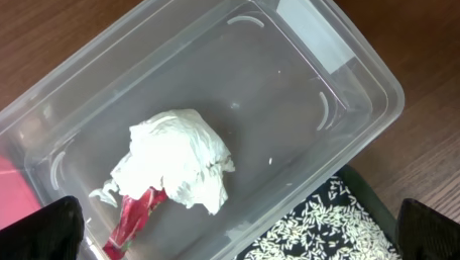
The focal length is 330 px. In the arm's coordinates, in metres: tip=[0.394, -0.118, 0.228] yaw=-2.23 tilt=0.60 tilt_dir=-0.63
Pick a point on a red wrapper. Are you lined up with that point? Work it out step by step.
Red wrapper: at (137, 208)
Spot straight below the gripper: (243, 169)
Offset right in the picture ~ -0.097 m
Offset up in the picture ~ -0.036 m
Picture right, in the arm's axes = (cos(yaw), sin(yaw)) = (cos(-2.23), sin(-2.23)) = (-0.612, -0.790)
Picture up, in the arm's axes = (-sin(yaw), cos(yaw)) = (0.790, -0.612)
Move = offset right * picture right + offset up * picture up = -0.097 * (-0.612, -0.790) + (-0.036) * (0.790, -0.612) = (0.031, 0.099) m
Goal = tip + move = (0.394, -0.118) + (0.031, 0.099) = (0.425, -0.019) m
Distance to move = sqrt(0.031**2 + 0.099**2) = 0.104 m
Lined up (within 0.02 m)? 0.104 >= 0.02, so no
